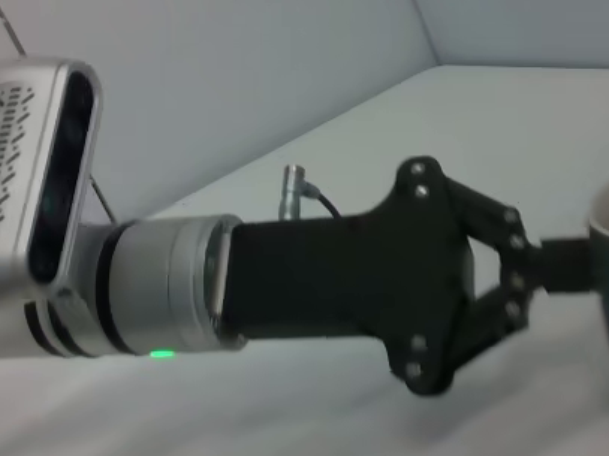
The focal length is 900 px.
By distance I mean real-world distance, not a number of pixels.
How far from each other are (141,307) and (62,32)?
1.672 feet

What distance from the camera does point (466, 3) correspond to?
828 mm

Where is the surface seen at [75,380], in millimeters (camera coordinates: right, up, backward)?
(-142, -95, -578)

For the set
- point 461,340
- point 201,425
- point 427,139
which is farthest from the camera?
point 427,139

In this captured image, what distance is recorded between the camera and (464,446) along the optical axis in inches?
14.43

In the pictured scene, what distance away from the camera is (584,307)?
0.422m

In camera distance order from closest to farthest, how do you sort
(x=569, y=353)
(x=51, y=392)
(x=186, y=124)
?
(x=569, y=353) → (x=51, y=392) → (x=186, y=124)

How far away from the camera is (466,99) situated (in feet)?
2.586

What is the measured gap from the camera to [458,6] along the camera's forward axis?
0.842 metres

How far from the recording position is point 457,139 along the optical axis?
70.2cm

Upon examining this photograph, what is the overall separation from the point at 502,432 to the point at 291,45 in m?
0.578

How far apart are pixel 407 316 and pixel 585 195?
9.82 inches

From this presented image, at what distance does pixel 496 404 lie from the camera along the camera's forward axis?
382 millimetres

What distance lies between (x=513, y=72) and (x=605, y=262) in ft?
1.778

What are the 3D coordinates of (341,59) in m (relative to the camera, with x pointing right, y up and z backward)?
(0.037, 0.169, -0.898)

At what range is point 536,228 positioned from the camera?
1.680 feet

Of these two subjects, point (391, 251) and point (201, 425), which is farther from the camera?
point (201, 425)

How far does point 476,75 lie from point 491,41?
0.036 meters

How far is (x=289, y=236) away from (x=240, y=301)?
3.0 centimetres

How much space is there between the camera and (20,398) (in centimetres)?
58.5

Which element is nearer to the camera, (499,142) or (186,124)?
(499,142)

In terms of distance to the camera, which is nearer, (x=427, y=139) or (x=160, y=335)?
(x=160, y=335)

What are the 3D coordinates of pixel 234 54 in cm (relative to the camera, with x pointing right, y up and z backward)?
(-6.7, 16.4, -85.3)
